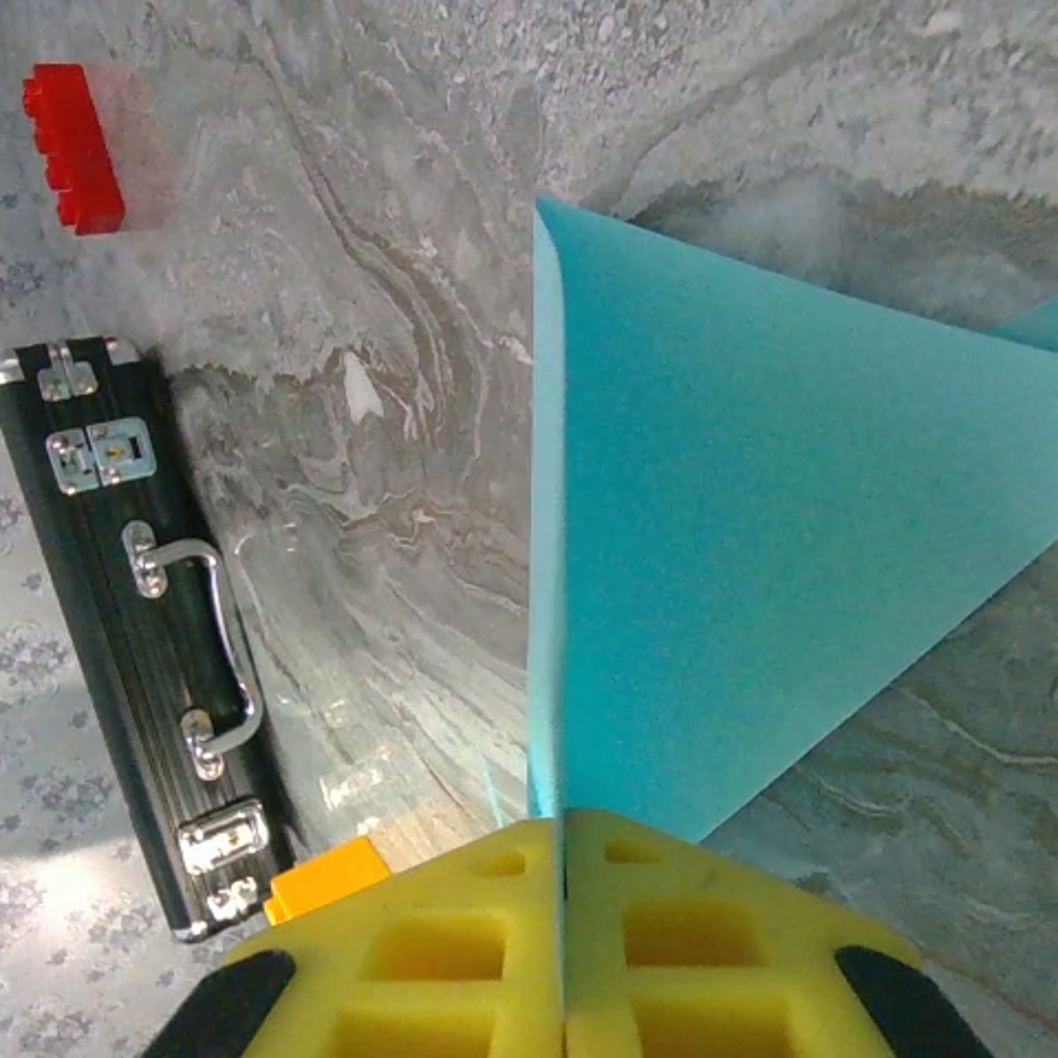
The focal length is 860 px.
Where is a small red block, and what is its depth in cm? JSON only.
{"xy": [56, 98], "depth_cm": 36.5}
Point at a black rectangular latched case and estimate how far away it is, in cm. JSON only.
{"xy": [80, 406], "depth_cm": 38.0}
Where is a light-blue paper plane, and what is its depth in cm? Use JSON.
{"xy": [790, 474], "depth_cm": 9.9}
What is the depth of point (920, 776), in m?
0.104
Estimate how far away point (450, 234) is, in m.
0.158
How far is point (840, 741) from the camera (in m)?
0.113
